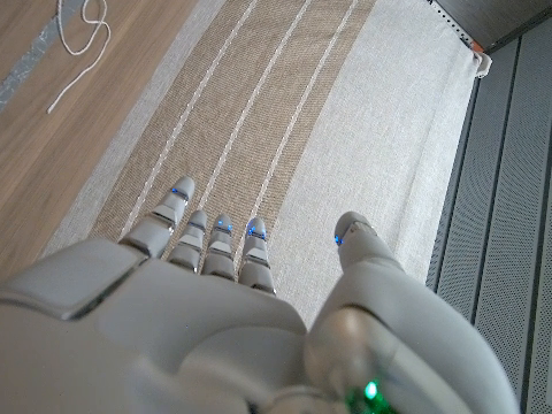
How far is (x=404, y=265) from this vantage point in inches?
27.42

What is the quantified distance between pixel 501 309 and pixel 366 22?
1.074 m

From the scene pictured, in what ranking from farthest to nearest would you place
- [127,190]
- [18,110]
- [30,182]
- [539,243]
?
[539,243]
[127,190]
[30,182]
[18,110]

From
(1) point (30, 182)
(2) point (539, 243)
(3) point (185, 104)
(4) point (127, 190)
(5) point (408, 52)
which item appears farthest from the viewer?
(2) point (539, 243)

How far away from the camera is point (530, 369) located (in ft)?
3.205

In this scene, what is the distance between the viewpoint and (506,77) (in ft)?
4.823

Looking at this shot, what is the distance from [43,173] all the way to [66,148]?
4.4cm

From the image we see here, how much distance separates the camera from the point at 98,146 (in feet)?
1.325

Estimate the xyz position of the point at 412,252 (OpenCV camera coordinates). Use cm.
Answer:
(34.1, 10.9, 71.2)

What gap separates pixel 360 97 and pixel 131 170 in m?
0.586

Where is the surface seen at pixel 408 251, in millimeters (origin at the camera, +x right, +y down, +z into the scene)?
(331, 106, 707)

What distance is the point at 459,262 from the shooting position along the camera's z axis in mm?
1252

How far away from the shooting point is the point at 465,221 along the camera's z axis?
4.279 feet

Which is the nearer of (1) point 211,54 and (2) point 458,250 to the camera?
(1) point 211,54

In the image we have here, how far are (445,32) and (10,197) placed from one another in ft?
3.690

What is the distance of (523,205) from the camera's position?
46.91 inches

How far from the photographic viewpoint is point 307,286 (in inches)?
22.32

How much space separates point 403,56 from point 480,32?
41.49 inches

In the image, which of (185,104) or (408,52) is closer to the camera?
(185,104)

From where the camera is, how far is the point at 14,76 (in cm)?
19.2

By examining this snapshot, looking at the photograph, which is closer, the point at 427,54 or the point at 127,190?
the point at 127,190

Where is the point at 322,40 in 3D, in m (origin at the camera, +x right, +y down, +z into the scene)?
(0.112, -0.392, 0.685)

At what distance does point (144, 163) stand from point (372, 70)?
0.629 meters
